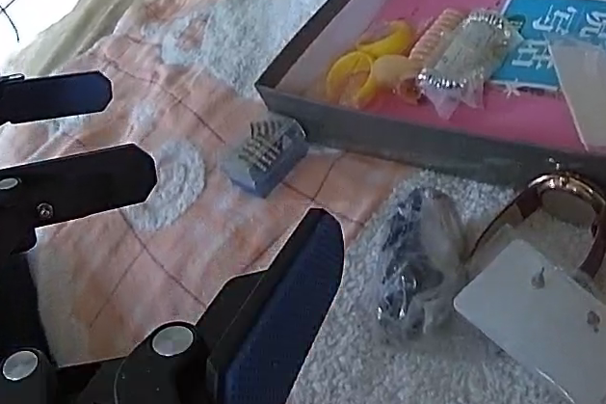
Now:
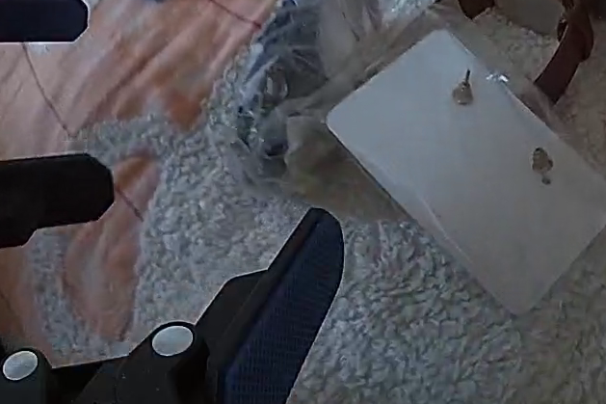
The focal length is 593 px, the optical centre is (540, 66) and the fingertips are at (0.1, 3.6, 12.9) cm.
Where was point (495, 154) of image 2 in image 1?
[563, 317]
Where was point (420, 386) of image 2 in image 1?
out of view
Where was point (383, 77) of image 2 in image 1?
[485, 274]
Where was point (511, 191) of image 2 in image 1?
[575, 338]
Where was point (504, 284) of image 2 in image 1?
[576, 395]
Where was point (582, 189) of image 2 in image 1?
out of view
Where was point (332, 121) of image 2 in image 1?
[457, 304]
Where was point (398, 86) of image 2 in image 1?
[495, 279]
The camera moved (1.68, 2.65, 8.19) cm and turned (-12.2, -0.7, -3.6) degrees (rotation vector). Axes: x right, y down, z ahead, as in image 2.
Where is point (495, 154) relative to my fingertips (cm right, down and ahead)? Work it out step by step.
In image 1: (563, 317)
Lens distortion: large, but it mostly cancels out here
Corrected for the turn = (563, 317) rotated by (12.2, 0.7, 3.6) degrees = (558, 180)
Disparity in x = 558 - 495 = 63 px
Pixels from centre = 558 - 540 = 18 px
Depth = (focal length * move right - pixels from centre * move ahead) / disparity = (593 * 1.68 - 18 * 8.19) / 63 = (996.24 - 147.42) / 63 = 848.82 / 63 = 13.5 cm
Right of the camera = (x - centre x) * depth / focal length = (495 - 540) * 13.5 / 593 = -1.0 cm
Down from the camera = (y - centre y) * depth / focal length = (154 - 66) * 13.5 / 593 = 2.0 cm
From the fingertips = (right, down, depth) - fingertips = (-1.0, 2.0, 13.5) - (0.1, 3.6, 12.9) = (-1.1, -1.6, 0.6) cm
Between the fingers? maybe
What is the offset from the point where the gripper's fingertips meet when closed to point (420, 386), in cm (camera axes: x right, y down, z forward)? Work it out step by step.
In image 1: out of view, so can't triangulate
Depth: about 11.7 cm
Right of the camera: about -2.7 cm
Down from the camera: about 7.2 cm
From the fingertips = (right, down, depth) - fingertips = (-2.7, 7.2, 11.7) - (0.1, 3.6, 12.9) = (-2.8, 3.6, -1.2) cm
Between the fingers? no
